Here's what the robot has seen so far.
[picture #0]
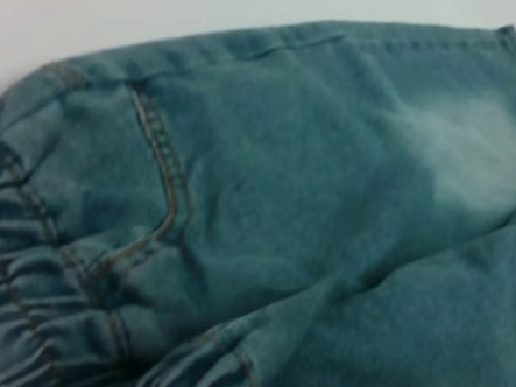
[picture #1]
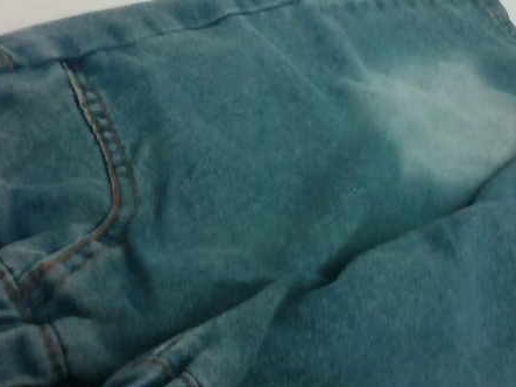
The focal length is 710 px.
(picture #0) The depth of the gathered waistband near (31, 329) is 21.1 cm.
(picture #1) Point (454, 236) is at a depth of 29.9 cm.
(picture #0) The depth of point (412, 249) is 33.1 cm.
